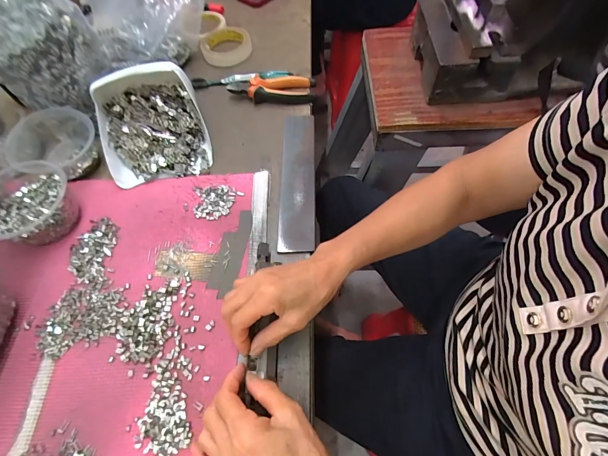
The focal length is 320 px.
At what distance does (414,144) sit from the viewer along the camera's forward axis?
0.607m

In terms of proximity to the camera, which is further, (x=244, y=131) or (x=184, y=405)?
(x=244, y=131)

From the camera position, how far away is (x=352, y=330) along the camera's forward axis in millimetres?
1007

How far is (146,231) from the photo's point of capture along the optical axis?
43.4 centimetres

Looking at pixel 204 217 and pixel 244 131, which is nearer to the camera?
pixel 204 217

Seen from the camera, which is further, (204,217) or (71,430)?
(204,217)

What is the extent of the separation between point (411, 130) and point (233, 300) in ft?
1.467

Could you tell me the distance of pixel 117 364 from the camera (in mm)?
351

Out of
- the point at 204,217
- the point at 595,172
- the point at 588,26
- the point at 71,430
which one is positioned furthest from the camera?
the point at 588,26

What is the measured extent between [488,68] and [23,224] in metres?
0.722

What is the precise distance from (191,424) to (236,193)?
0.919 ft

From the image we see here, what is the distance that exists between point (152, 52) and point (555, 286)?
66.4cm

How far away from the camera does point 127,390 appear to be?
338 millimetres

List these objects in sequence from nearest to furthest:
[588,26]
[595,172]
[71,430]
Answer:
[595,172], [71,430], [588,26]

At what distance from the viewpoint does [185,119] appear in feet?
1.631

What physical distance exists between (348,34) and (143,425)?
4.484 ft

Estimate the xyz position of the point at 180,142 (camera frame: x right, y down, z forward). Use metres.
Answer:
(-0.188, -0.130, 0.482)

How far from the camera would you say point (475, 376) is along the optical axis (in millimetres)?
378

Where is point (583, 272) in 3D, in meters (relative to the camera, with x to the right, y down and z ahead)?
(0.203, 0.032, 0.230)

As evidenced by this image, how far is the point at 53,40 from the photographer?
16.83 inches

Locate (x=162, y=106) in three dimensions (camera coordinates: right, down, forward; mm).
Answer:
(-219, -188, 491)

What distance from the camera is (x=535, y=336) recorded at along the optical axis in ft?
0.873

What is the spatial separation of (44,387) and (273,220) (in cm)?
31.8
